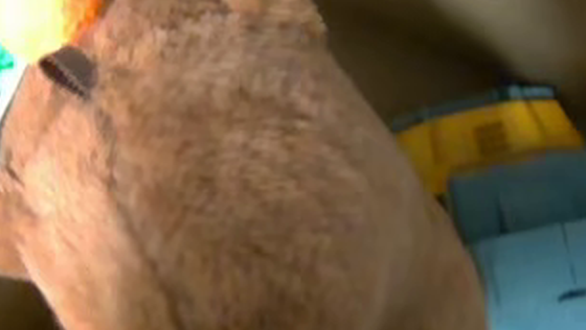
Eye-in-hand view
- Looking at this photo, would you say the spot at x=173, y=261 is nearer to the camera than the spot at x=382, y=75?
= yes
- Check whether the distance from the camera to the spot at x=226, y=290 exceeds 100 millimetres.
= no
- What's the distance to the spot at x=552, y=250 from the camera position? Measure in millimeters.
= 155
- what is distance of the spot at x=311, y=250 to the camera
Measure in millimeters.
= 80
